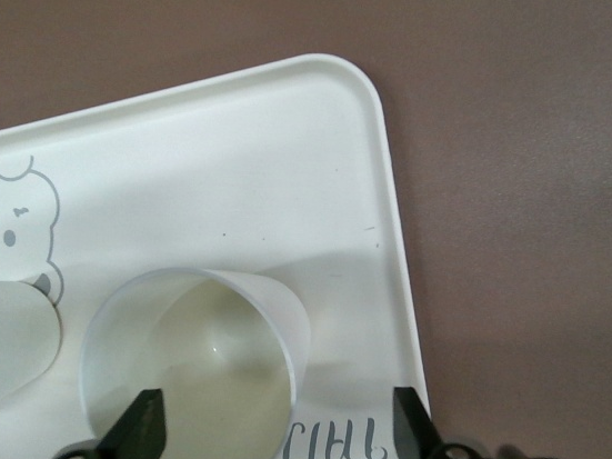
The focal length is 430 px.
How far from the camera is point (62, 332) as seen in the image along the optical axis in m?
0.244

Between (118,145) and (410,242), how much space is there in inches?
6.52

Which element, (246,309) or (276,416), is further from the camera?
(246,309)

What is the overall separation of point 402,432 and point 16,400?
23.7cm

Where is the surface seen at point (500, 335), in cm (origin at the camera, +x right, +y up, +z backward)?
(9.1, -5.0, -20.0)

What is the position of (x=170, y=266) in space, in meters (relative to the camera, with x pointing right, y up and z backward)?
(-0.073, -0.020, -0.231)

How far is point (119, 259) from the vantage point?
237 mm

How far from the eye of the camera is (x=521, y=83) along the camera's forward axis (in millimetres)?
200

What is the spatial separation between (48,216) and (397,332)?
205mm

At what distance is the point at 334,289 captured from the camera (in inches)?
8.35

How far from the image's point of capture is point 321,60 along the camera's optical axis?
0.207 metres

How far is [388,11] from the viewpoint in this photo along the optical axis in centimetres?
21.3

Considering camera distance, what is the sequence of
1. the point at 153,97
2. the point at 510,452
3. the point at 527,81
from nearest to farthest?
the point at 510,452, the point at 527,81, the point at 153,97

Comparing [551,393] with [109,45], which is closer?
[551,393]

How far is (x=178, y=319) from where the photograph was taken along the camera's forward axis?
0.652 feet

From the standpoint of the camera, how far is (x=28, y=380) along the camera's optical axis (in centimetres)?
22.9

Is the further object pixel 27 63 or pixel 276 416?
pixel 27 63

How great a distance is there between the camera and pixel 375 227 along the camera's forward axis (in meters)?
0.209

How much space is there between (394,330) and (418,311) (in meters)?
0.015

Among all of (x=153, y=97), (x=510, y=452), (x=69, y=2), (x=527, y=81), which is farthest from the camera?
(x=69, y=2)

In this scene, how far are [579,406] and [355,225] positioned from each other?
0.132m

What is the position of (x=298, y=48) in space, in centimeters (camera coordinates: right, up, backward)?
(-0.4, 9.2, -22.1)

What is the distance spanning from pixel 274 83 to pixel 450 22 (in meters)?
0.089
